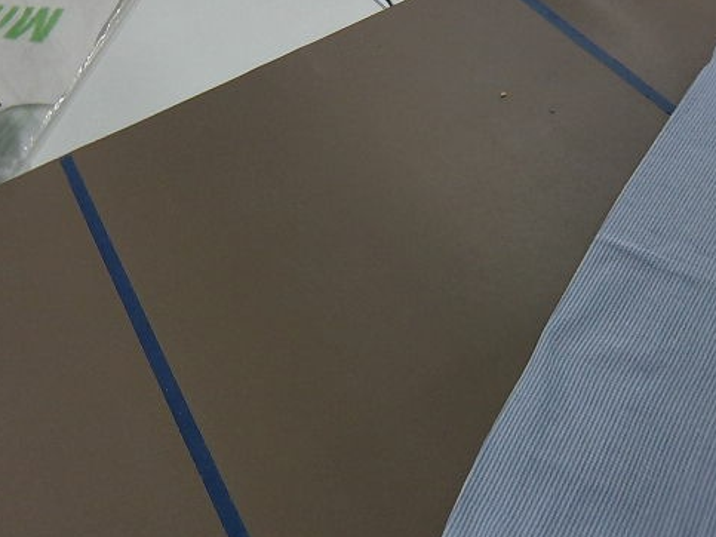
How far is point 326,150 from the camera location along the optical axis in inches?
20.43

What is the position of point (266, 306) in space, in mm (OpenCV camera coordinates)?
(-59, 25, 447)

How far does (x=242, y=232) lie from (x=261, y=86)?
14.8 centimetres

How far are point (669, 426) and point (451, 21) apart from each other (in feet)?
1.232

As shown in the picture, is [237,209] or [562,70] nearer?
[237,209]

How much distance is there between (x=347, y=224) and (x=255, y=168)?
0.299 feet

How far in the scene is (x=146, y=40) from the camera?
2.572 feet

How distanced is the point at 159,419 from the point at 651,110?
404 mm

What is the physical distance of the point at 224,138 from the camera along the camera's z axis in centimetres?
53.8

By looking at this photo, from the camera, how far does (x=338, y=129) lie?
20.85 inches

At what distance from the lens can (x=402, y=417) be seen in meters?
0.394

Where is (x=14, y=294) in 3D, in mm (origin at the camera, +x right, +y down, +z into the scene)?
(-234, 18, 474)

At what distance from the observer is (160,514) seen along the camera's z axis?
378mm

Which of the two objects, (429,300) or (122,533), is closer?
(122,533)

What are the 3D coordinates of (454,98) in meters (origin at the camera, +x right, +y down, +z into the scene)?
(0.074, -0.131, 0.535)

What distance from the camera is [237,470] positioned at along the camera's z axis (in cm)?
38.8

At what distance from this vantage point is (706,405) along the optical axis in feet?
1.237

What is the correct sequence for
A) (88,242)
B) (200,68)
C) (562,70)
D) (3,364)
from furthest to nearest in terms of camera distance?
(200,68)
(562,70)
(88,242)
(3,364)

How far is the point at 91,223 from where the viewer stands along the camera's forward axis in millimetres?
503

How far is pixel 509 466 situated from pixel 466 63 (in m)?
0.330

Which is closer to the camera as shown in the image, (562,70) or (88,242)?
(88,242)

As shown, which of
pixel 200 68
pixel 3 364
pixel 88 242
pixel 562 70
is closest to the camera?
pixel 3 364

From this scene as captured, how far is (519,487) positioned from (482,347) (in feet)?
0.285
